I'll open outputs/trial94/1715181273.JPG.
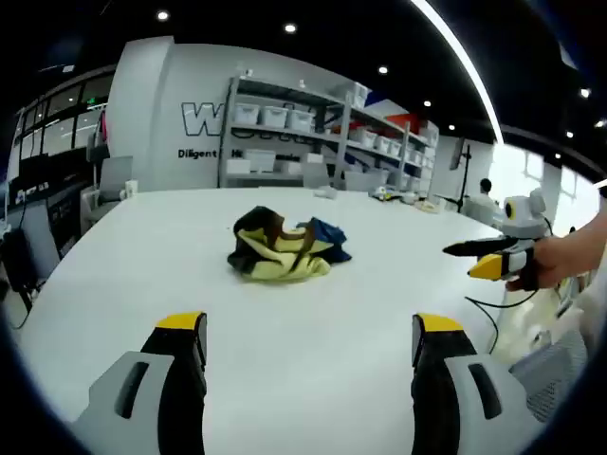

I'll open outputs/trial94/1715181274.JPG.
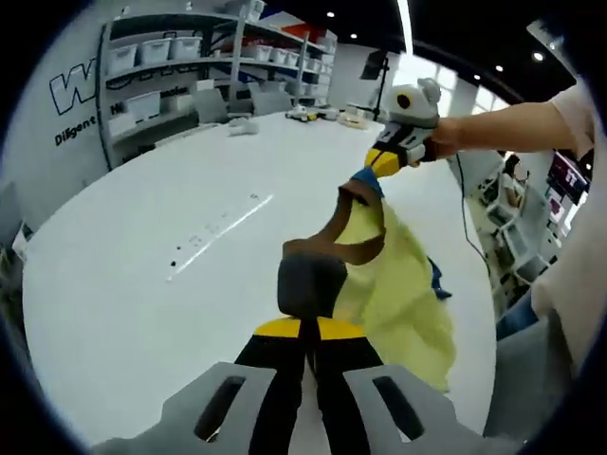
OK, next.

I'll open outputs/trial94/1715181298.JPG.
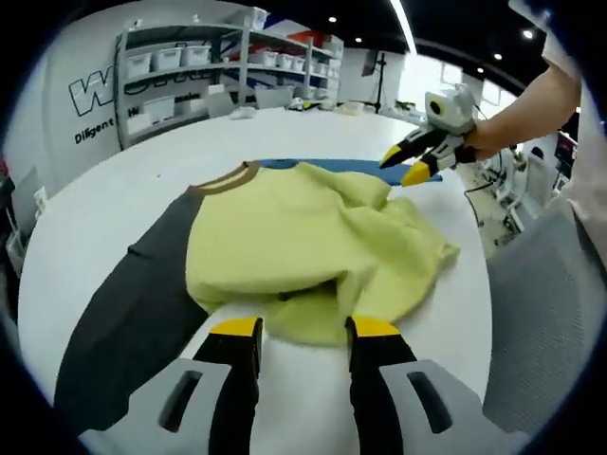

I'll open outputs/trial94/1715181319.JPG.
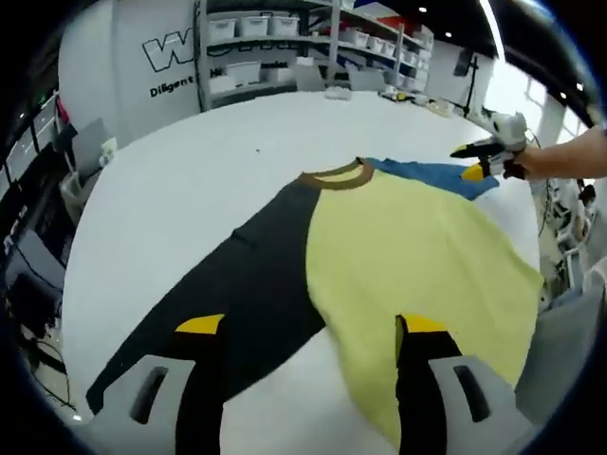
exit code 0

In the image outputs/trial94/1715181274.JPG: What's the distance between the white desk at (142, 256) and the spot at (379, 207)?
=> Around 0.37 m, point to point.
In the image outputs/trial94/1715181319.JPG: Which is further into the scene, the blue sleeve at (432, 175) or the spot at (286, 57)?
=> The spot at (286, 57) is more distant.
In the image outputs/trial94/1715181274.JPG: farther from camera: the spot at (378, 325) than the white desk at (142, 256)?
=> No
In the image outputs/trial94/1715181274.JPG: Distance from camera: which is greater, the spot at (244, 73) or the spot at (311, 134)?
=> The spot at (244, 73) is more distant.
